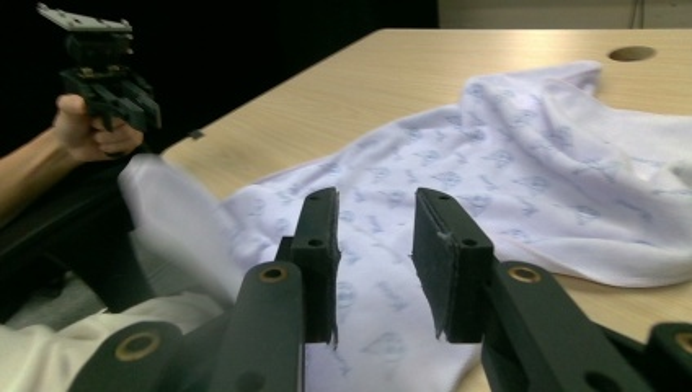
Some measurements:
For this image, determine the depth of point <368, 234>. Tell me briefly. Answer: Roughly 34.6 centimeters from the viewpoint.
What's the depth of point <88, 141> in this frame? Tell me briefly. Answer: About 43.9 centimeters.
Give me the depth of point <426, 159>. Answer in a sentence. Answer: That's 40.8 centimeters.
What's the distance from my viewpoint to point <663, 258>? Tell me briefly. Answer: Roughly 23.6 centimeters.
